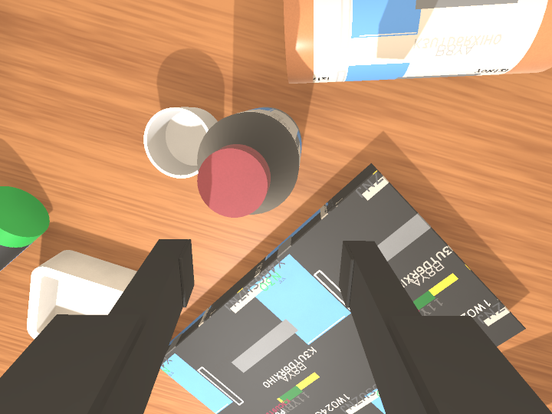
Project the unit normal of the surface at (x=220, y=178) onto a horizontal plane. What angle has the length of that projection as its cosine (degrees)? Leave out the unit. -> 90
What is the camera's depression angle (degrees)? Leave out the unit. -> 71
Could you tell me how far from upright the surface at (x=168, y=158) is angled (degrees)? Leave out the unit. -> 2
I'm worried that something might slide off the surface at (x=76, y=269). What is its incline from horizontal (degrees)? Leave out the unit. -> 90
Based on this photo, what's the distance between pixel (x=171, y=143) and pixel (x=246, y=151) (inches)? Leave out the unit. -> 6
